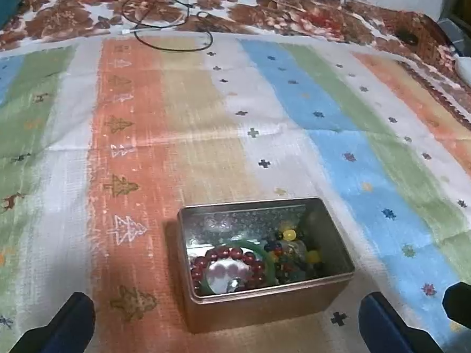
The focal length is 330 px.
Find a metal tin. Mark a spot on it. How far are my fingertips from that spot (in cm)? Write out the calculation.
Where the fingertips would meet: pixel (225, 291), depth ≈ 13.1 cm
Metal tin: pixel (204, 227), depth ≈ 31.0 cm
Ahead = object depth − fingertip depth = 31.0 − 13.1 = 17.9 cm
Right of the fingertips ≈ -2.1 cm
Down from the fingertips ≈ -1.4 cm
Distance = √(ahead² + right² + down²) = √(17.9² + (-2.1)² + (-1.4)²) = 18.1 cm
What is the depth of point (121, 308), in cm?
27.1
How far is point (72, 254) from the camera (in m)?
0.300
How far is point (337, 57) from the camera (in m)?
0.773
